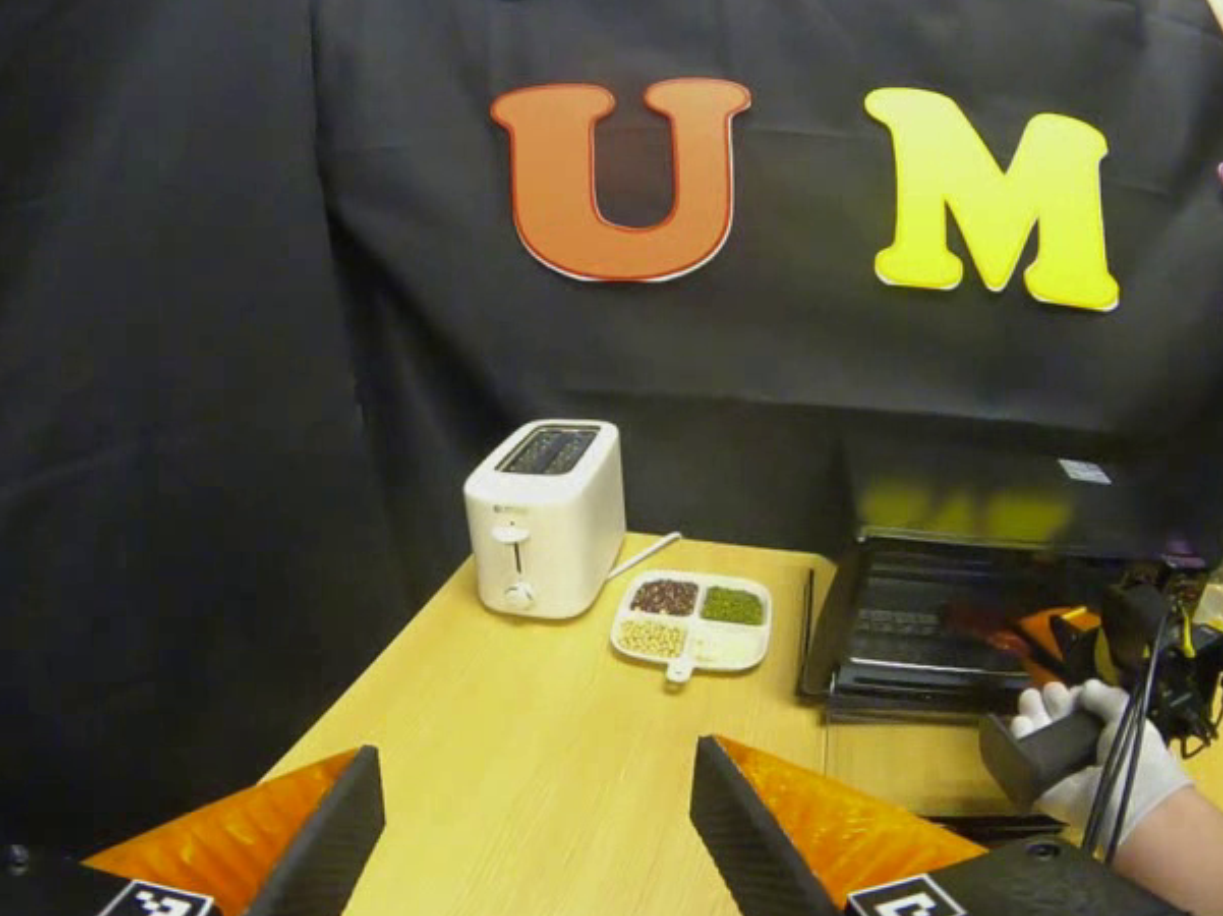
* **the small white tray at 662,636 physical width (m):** 0.15
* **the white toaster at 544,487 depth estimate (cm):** 57
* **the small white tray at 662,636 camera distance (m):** 0.56
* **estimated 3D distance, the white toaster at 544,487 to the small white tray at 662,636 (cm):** 18
